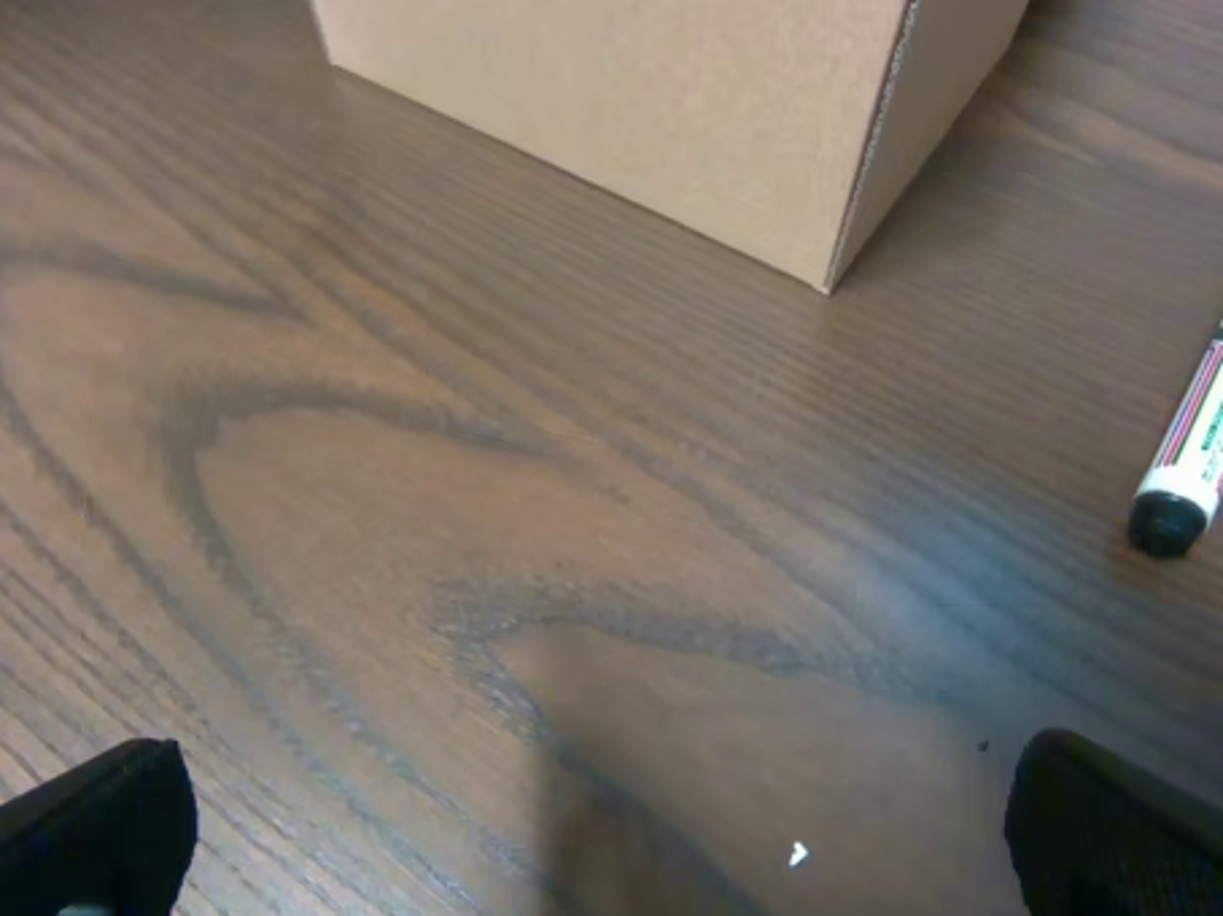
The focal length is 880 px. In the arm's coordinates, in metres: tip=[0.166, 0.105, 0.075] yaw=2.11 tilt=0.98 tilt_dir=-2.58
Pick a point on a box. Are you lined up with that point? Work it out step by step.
Box: at (750, 111)
Spot straight below the gripper: (605, 895)
Error right in the image ≈ 0.036 m
Error up in the image ≈ 0.165 m
Image right, in the arm's axes = (cos(yaw), sin(yaw)) = (cos(2.11), sin(2.11)) = (-0.513, 0.858)
Image up, in the arm's axes = (-sin(yaw), cos(yaw)) = (-0.858, -0.513)
Move = error right × image right + error up × image up = 0.036 × (-0.513, 0.858) + 0.165 × (-0.858, -0.513) = (-0.160, -0.054) m
Goal = tip + move = (0.166, 0.105) + (-0.160, -0.054) = (0.006, 0.051) m
Distance to move = √((-0.160)² + (-0.054)²) = 0.169 m
Lined up (within 0.02 m)? 0.169 ≥ 0.02, so no
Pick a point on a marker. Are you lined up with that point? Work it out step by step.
Marker: at (1175, 507)
Spot straight below the gripper: (605, 895)
Error right in the image ≈ 0.127 m
Error up in the image ≈ 0.076 m
Image right, in the arm's axes = (cos(yaw), sin(yaw)) = (cos(2.11), sin(2.11)) = (-0.513, 0.858)
Image up, in the arm's axes = (-sin(yaw), cos(yaw)) = (-0.858, -0.513)
Move = error right × image right + error up × image up = 0.127 × (-0.513, 0.858) + 0.076 × (-0.858, -0.513) = (-0.130, 0.070) m
Goal = tip + move = (0.166, 0.105) + (-0.130, 0.070) = (0.036, 0.175) m
Distance to move = √((-0.130)² + 0.070²) = 0.148 m
Lined up (within 0.02 m)? 0.148 ≥ 0.02, so no
